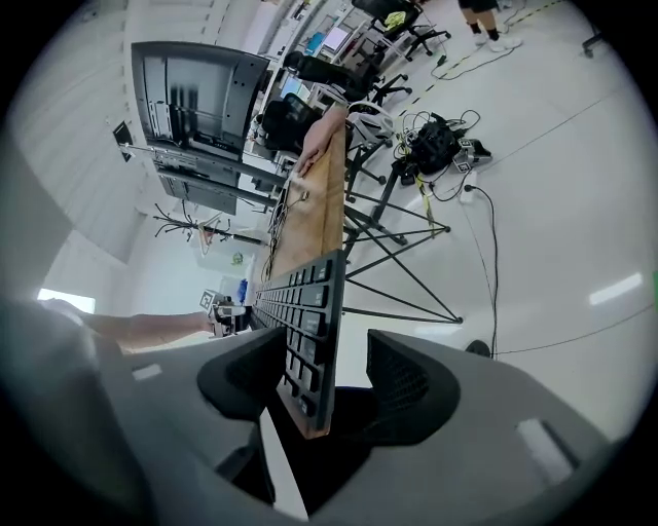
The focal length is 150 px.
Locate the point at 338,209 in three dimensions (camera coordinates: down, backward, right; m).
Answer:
(-0.063, -0.190, 0.011)

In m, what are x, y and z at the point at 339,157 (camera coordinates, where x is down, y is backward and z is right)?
(-0.158, -0.216, 0.015)

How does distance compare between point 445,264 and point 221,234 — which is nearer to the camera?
point 445,264

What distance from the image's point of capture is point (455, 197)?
2.055 ft

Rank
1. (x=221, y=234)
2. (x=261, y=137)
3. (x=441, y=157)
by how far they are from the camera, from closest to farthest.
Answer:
(x=441, y=157)
(x=221, y=234)
(x=261, y=137)

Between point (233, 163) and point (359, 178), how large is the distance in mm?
1139

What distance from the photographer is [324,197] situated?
0.19 meters

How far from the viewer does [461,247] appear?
1.911 feet

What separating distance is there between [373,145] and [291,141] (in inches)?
35.88

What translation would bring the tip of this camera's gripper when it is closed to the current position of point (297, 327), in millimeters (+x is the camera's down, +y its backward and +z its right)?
(-2, -2, -17)

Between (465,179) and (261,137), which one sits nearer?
(465,179)

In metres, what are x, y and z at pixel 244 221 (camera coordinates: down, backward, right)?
(-0.550, -2.071, -1.259)

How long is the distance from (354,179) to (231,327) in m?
1.34

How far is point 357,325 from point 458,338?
64.9 cm

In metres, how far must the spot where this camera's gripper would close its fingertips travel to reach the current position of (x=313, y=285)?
0.04

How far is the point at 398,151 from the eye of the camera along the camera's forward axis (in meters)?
1.02

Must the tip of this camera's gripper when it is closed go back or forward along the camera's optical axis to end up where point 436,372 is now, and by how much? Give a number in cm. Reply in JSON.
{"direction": "back", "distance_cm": 6.5}

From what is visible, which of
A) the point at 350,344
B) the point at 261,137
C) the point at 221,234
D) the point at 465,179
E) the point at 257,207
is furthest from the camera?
the point at 257,207

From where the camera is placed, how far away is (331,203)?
0.610ft

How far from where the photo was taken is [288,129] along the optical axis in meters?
1.32

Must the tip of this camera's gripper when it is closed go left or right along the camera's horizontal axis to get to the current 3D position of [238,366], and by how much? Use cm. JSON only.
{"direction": "left", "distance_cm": 2.8}

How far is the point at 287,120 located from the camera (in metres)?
1.22

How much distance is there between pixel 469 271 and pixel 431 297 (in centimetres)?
21.5

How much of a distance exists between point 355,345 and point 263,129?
2166 mm

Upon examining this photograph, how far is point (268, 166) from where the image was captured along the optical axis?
2797mm

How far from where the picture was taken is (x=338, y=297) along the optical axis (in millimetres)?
89

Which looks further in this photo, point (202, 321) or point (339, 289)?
point (202, 321)
